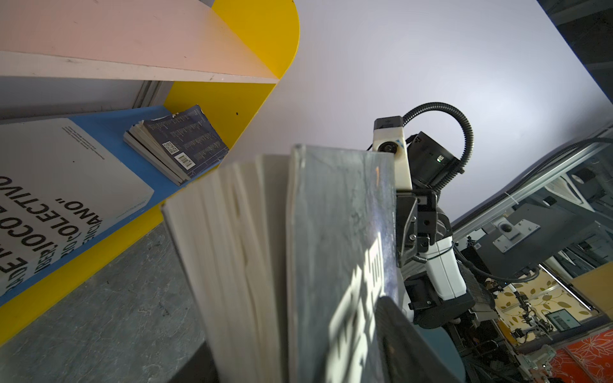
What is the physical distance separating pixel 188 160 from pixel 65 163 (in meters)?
0.18

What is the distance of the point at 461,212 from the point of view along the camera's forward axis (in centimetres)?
70.4

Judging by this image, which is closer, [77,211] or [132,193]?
[77,211]

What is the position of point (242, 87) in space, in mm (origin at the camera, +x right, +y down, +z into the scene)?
(-167, -232, 530)

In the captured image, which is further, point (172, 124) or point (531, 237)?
point (531, 237)

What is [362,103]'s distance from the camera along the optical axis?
25.40 inches

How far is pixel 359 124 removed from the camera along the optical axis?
667 mm

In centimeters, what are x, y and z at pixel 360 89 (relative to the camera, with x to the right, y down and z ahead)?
(14.7, -27.3, 63.3)

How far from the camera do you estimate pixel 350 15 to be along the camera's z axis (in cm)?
57.5

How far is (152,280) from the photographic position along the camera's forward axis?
437 mm

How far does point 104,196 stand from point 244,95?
0.35 metres

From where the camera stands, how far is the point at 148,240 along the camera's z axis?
47.8cm

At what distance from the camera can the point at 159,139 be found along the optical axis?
0.42 metres

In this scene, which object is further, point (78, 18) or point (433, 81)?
point (433, 81)

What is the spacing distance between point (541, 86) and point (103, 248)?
1.07 m

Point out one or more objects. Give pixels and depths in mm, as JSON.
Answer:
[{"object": "white book", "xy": [66, 172], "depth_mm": 281}]

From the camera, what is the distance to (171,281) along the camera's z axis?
46.1 cm

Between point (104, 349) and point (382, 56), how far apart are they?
82.1 centimetres
